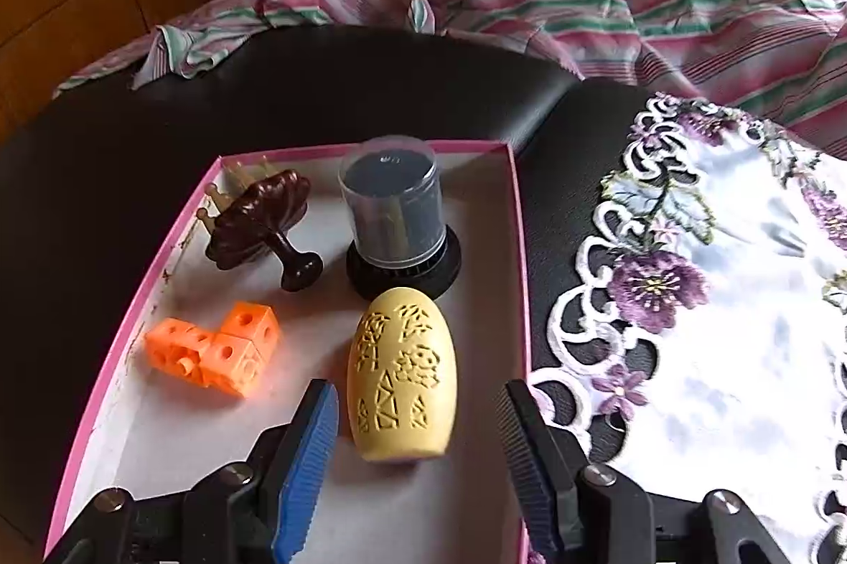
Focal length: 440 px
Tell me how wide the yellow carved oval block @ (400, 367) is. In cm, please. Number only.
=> 4.2
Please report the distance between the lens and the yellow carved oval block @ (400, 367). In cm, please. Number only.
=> 16.1
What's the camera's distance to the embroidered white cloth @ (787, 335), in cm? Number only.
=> 17.9
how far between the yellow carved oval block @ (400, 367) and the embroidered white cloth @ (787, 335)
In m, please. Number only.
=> 0.212
